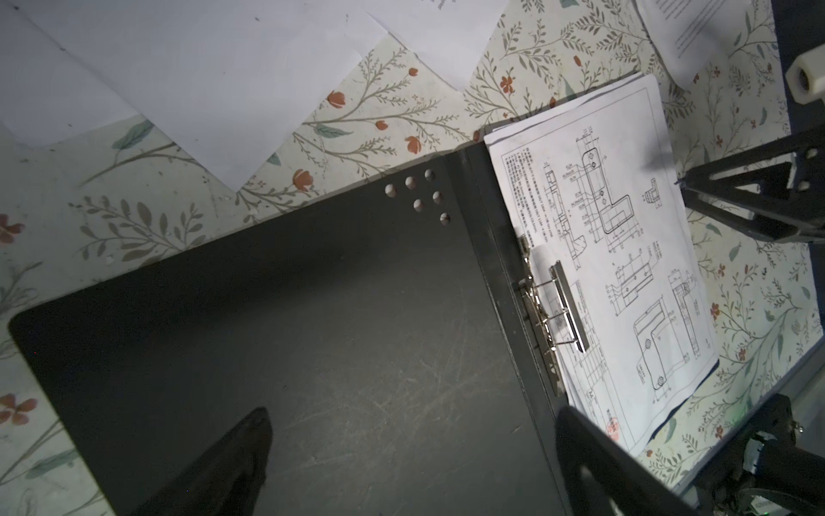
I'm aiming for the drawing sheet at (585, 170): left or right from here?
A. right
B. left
A
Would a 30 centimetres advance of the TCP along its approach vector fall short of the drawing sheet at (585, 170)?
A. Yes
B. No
B
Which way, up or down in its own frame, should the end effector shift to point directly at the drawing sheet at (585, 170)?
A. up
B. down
A
